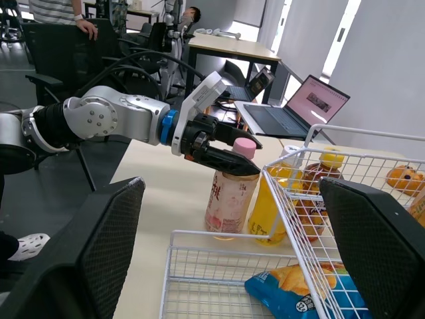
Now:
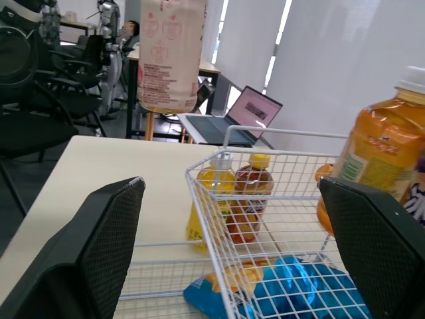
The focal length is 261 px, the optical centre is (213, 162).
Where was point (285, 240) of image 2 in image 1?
hidden
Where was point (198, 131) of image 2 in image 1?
[255, 121]
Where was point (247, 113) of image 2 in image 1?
[308, 104]
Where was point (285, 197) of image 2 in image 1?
hidden
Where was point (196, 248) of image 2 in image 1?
[258, 242]
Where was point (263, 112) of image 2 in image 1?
[327, 104]
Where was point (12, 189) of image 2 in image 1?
[85, 165]
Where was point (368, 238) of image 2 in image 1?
on the gripper
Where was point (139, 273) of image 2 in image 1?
[204, 259]
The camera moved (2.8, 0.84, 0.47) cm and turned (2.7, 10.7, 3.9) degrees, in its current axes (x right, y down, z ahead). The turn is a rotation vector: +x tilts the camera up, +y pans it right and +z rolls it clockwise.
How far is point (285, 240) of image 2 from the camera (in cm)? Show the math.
In image 1: hidden, so can't triangulate
Depth by eye ≈ 45.0 cm
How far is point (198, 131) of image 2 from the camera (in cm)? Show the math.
In image 1: (255, 121)
Lens distortion: small
Corrected for the turn = (255, 121) rotated by (-2.7, -10.7, -3.9) degrees = (203, 133)
Shift in x = 203 − 198 = 5 px, too small to triangulate
Depth by eye ≈ 119.0 cm
